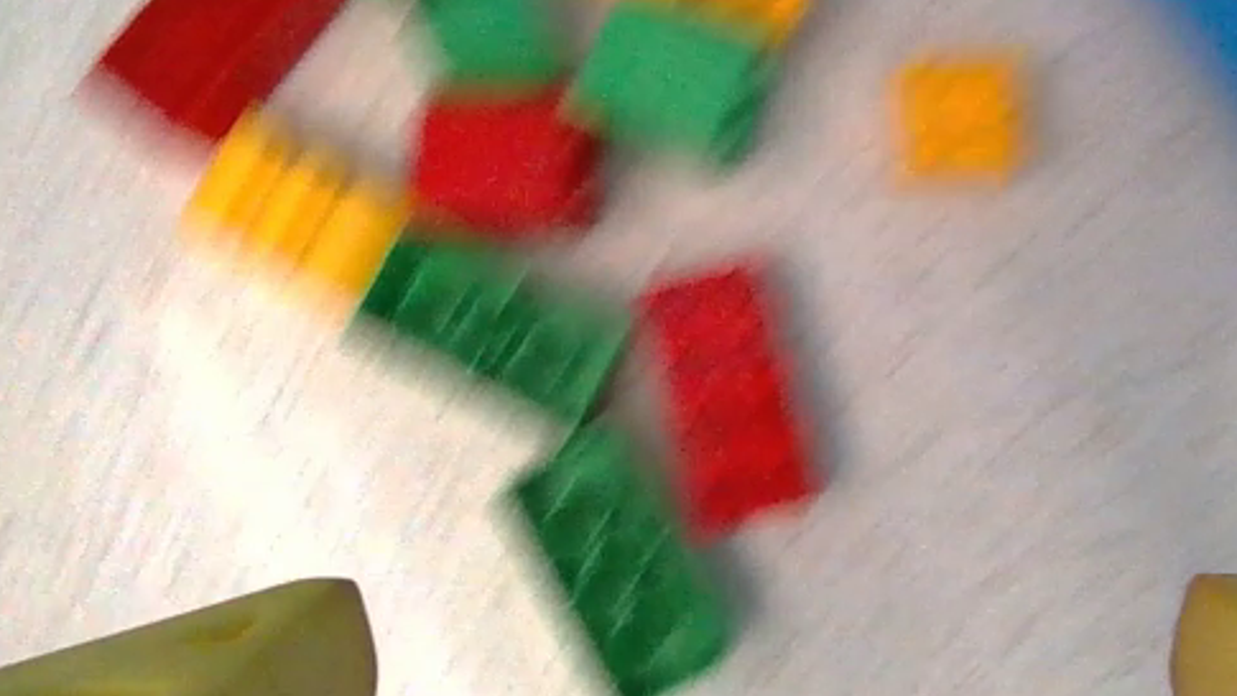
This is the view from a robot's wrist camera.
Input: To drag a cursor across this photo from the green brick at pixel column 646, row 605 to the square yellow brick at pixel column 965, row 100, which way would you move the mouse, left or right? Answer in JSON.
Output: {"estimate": "right"}
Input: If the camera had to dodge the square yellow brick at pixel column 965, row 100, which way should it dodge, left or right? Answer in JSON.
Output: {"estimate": "left"}
